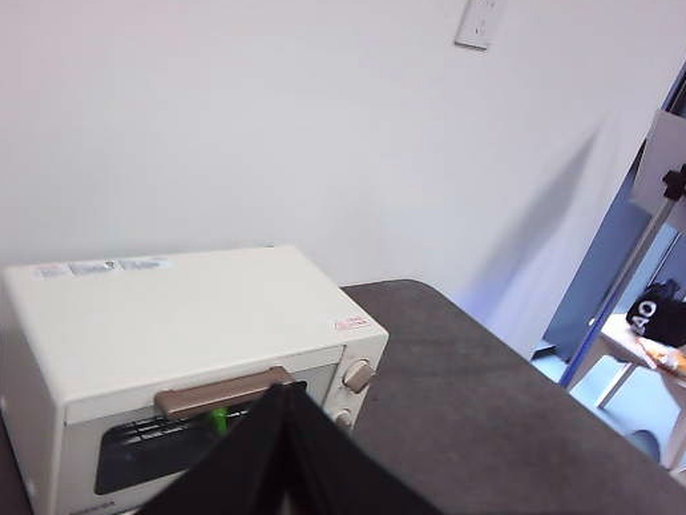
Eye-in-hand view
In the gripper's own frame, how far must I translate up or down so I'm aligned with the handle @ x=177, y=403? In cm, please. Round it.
21cm down
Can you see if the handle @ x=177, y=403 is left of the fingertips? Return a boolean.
true
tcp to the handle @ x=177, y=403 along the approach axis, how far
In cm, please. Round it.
34cm
